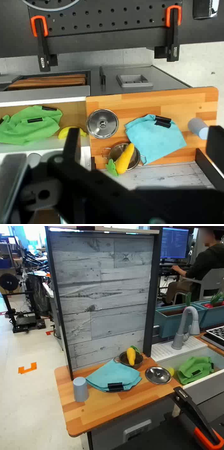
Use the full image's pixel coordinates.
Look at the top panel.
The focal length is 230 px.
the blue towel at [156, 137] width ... 14 centimeters
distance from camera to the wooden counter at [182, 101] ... 72 centimeters
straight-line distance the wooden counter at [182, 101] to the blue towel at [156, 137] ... 14 centimeters
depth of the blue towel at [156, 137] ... 73 centimeters
